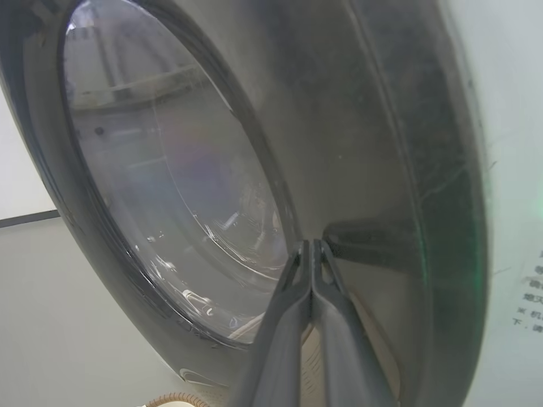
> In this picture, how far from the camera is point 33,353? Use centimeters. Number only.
71.4
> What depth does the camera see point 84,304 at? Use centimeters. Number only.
85.8
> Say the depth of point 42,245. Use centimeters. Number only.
123.4
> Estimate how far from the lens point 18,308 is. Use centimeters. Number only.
88.0
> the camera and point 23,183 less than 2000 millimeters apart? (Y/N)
Y.
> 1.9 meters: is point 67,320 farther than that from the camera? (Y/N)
N.
